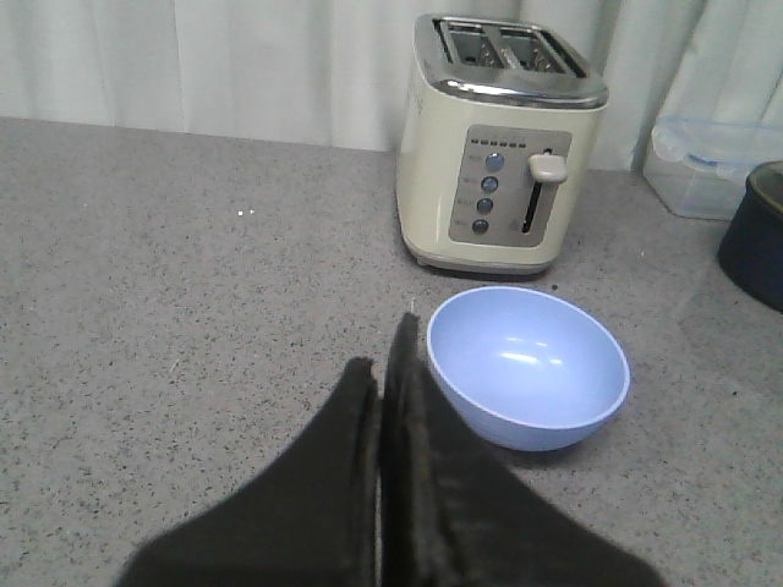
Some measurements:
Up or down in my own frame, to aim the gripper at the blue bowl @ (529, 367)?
down
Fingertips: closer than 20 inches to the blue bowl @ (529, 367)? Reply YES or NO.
YES
